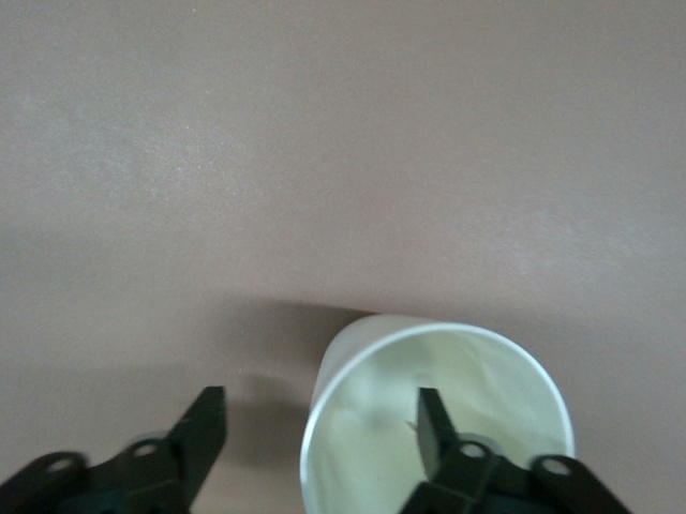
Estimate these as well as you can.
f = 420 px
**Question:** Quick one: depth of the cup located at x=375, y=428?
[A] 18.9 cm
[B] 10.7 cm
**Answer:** A

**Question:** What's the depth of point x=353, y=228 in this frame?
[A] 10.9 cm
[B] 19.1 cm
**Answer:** B

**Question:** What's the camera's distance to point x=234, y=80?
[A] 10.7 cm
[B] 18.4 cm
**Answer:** B

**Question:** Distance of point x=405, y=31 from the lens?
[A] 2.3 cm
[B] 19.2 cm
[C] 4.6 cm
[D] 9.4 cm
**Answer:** B

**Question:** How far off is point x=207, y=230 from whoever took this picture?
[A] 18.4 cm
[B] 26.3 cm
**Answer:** A

